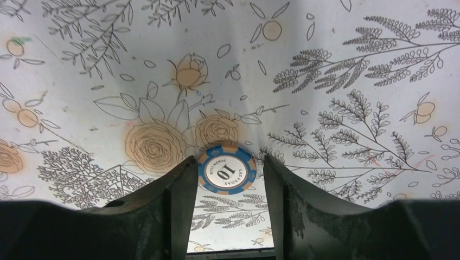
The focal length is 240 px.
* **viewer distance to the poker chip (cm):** 15
